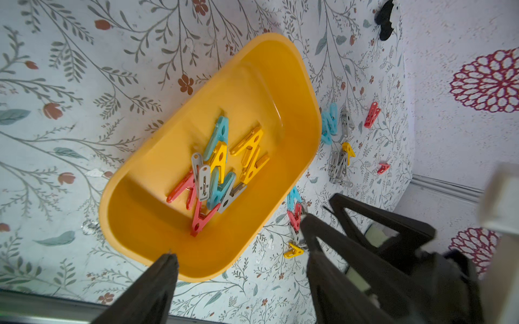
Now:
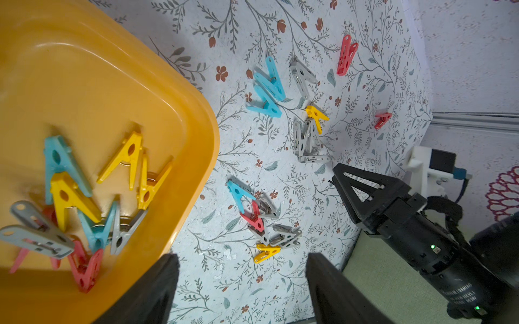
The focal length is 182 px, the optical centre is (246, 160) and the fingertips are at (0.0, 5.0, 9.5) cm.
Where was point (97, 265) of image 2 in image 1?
[211, 216]
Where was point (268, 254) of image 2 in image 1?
[294, 253]
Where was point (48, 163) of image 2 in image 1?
[217, 132]
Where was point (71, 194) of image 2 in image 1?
[224, 157]
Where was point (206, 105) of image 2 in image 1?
[319, 120]
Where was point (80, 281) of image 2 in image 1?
[196, 225]
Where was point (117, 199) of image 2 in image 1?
[232, 171]
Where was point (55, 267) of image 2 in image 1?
[185, 209]
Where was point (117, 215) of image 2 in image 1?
[232, 182]
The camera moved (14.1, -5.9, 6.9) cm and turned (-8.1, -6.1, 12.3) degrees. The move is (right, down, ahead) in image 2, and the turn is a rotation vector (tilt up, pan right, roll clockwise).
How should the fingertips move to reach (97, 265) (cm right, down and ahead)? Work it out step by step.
In image 1: (211, 216)
Lens distortion: small
Corrected for the turn = (211, 216) rotated by (8.1, 6.1, -12.3) degrees = (241, 192)
Parallax in x = 241 − 97 = 144 px
Pixels from centre = 241 − 246 = -5 px
Depth = (focal length × move right − pixels from centre × move ahead) / parallax = (182 × 14.1 − (-5) × 6.9) / 144 = (2566.2 − (-34.5)) / 144 = 2600.7 / 144 = 18.1 cm
Right of the camera ≈ -14.8 cm
Down from the camera ≈ 9.8 cm
Offset = (right, down, depth) − fingertips = (-14.8, 9.8, 18.1) − (0.0, 5.0, 9.5) = (-14.8, 4.8, 8.6) cm
Would the fingertips close on that exact spot? no
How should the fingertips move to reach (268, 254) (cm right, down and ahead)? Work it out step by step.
In image 1: (294, 253)
Lens distortion: small
Corrected for the turn = (294, 253) rotated by (8.1, 6.1, -12.3) degrees = (328, 212)
Parallax in x = 328 − 268 = 60 px
Pixels from centre = 328 − 246 = 82 px
Depth = (focal length × move right − pixels from centre × move ahead) / parallax = (182 × 14.1 − 82 × 6.9) / 60 = (2566.2 − 565.8) / 60 = 2000.4 / 60 = 33.3 cm
Right of the camera ≈ 3.9 cm
Down from the camera ≈ 16.1 cm
Offset = (right, down, depth) − fingertips = (3.9, 16.1, 33.3) − (0.0, 5.0, 9.5) = (3.9, 11.1, 23.8) cm
Would the fingertips close on that exact spot? no
